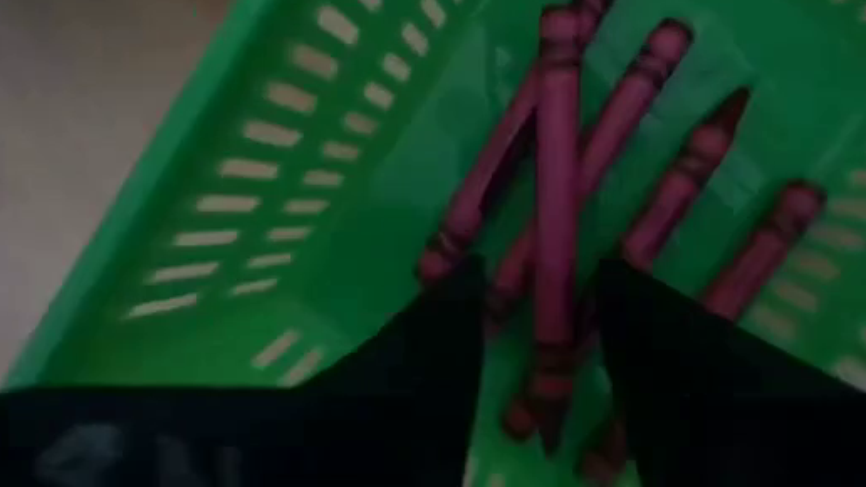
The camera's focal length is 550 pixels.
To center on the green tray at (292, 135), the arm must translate left.
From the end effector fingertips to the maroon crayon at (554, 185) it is 0.8 inches.
